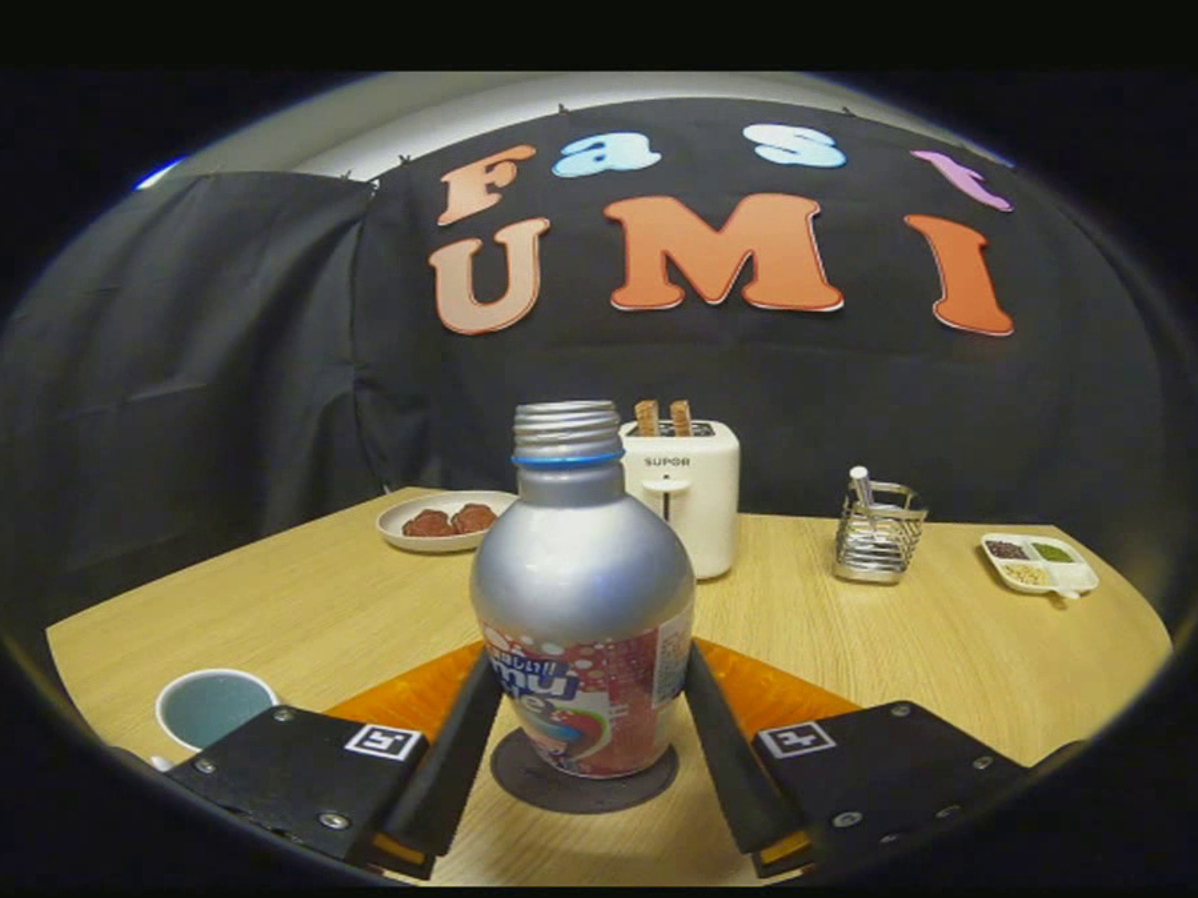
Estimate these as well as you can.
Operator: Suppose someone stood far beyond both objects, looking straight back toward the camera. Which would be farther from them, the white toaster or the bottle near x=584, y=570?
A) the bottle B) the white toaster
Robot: A)
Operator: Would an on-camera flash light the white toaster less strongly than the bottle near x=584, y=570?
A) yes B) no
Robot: A)
